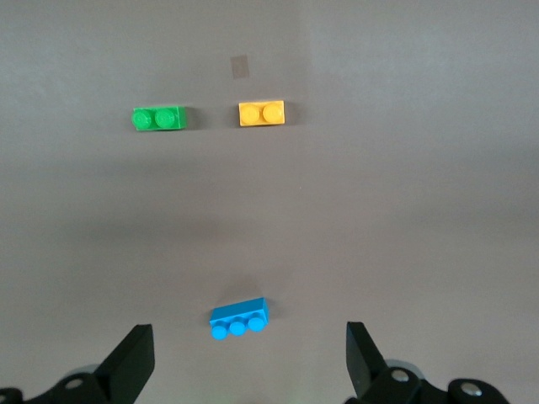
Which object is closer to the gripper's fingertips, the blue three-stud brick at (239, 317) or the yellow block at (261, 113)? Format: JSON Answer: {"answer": "yellow block"}
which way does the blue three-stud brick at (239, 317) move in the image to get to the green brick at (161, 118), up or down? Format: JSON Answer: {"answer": "up"}
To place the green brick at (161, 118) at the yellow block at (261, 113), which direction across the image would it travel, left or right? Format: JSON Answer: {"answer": "right"}
